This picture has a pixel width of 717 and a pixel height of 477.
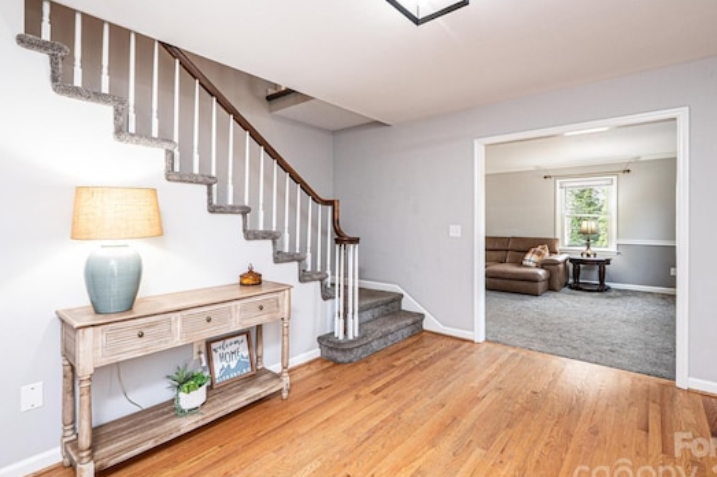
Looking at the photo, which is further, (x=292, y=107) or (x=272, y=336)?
(x=292, y=107)

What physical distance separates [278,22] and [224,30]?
1.20ft

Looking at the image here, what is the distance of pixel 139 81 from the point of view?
311 cm

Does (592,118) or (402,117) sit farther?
(402,117)

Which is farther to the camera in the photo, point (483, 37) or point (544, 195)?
point (544, 195)

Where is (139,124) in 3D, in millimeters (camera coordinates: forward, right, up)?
(3060, -1784, 946)

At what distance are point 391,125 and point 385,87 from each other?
3.97 ft

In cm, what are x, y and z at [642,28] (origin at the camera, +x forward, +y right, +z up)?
(204, 169, 125)

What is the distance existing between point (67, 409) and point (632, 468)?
9.31ft

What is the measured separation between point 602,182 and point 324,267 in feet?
17.6

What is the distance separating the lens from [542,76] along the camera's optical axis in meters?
2.76

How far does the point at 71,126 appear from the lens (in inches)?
77.9

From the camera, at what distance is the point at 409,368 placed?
310 cm

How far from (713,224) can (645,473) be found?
1.79 metres

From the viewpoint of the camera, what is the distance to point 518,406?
96.1 inches

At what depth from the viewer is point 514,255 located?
6.78 metres

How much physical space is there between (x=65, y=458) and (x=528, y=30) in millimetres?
3433

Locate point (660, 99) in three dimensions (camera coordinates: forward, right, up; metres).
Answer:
(2.61, 2.28, 1.06)

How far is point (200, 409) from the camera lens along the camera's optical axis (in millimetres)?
2240

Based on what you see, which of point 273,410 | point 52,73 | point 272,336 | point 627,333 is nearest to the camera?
point 52,73

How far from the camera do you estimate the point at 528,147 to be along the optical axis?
5.31 metres

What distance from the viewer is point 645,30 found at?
81.4 inches

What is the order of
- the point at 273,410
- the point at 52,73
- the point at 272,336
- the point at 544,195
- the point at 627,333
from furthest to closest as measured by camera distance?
the point at 544,195, the point at 627,333, the point at 272,336, the point at 273,410, the point at 52,73
